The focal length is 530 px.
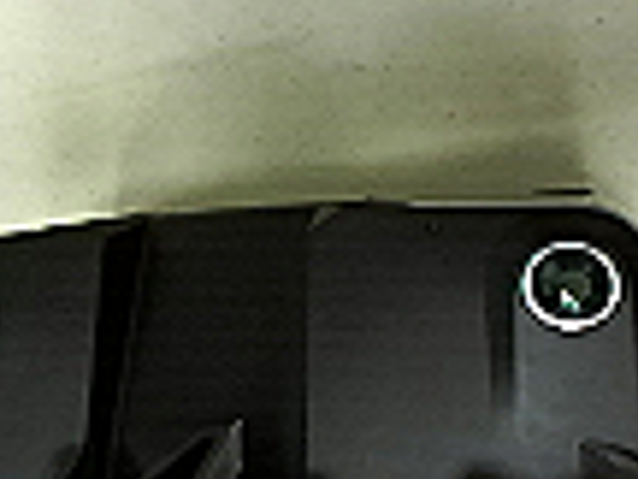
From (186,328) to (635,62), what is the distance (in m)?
0.556

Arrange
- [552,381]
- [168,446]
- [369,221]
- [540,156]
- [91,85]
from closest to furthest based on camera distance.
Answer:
[552,381] < [369,221] < [168,446] < [540,156] < [91,85]

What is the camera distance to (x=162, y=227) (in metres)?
0.506

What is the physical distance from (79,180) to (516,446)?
0.733 m

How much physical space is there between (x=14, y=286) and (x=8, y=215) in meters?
0.453

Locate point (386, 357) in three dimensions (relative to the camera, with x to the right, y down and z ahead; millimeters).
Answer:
(46, 80, 365)

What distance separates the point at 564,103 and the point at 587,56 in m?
0.060

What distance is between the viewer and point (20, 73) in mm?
885

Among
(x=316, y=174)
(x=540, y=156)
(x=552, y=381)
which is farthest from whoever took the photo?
(x=316, y=174)

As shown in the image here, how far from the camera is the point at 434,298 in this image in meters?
0.360

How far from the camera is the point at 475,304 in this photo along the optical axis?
0.351 meters

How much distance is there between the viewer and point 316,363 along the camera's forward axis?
0.379 m

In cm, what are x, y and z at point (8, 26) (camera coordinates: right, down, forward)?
(-52.3, -36.0, 90.1)

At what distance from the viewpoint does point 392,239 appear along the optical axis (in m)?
0.374

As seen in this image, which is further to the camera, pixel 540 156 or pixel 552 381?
pixel 540 156

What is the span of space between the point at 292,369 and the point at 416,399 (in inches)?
4.17

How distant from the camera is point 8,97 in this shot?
892 mm

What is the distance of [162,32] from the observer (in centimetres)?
79.4

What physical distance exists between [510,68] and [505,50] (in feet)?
0.077

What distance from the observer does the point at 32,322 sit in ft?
1.578

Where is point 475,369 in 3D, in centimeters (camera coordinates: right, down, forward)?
(10.2, 8.4, 34.7)

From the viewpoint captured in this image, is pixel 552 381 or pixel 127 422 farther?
pixel 127 422

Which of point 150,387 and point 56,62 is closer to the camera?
point 150,387
